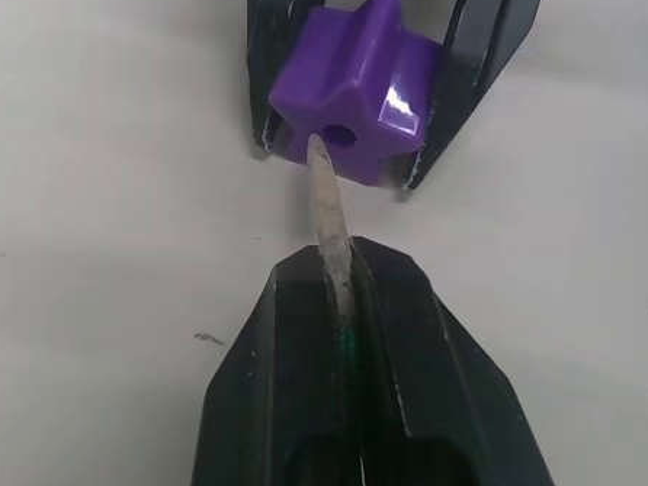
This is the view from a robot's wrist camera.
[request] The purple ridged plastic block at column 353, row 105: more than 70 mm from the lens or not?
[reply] Yes
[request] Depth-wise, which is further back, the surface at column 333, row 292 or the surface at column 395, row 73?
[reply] The surface at column 395, row 73
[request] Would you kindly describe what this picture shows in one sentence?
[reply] A dark gripper at the bottom holds a thin, pale, pointed stick towards a purple star-shaped piece with a hole, which sits between two other dark gripper fingers above a pale surface.
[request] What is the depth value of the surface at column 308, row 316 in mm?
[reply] 72 mm
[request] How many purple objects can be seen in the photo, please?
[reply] There is one purple object.
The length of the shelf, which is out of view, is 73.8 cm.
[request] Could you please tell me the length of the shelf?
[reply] The shelf is 73.8 cm long.
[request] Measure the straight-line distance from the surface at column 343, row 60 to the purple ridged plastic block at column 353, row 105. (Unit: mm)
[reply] 10 mm
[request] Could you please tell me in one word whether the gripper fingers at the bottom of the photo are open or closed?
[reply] Closed
